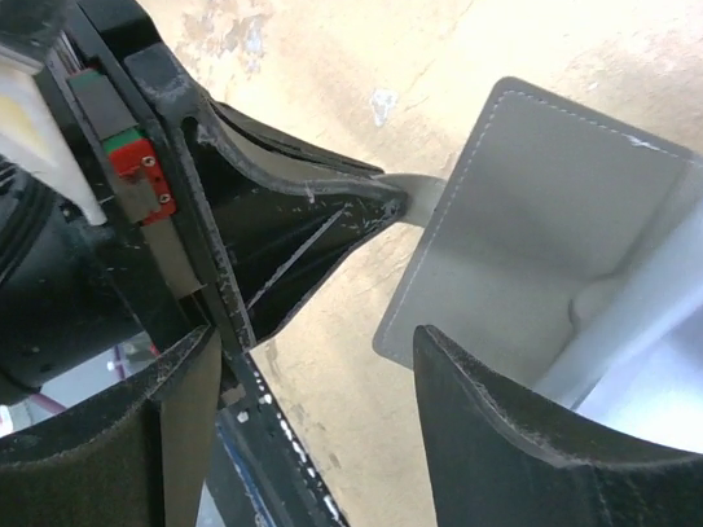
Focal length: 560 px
Seen from the camera, the spot at pixel (333, 320) lies at a depth of 29.7 centimetres.
Of the spot at pixel (52, 396) and the spot at pixel (578, 109), the one with the larger depth is the spot at pixel (52, 396).
The spot at pixel (578, 109) lies at a distance from the spot at pixel (111, 525) of about 15.7 centimetres.
Measured in 3D, the distance from the spot at pixel (333, 320) to the spot at pixel (52, 396) is 19.6 centimetres.
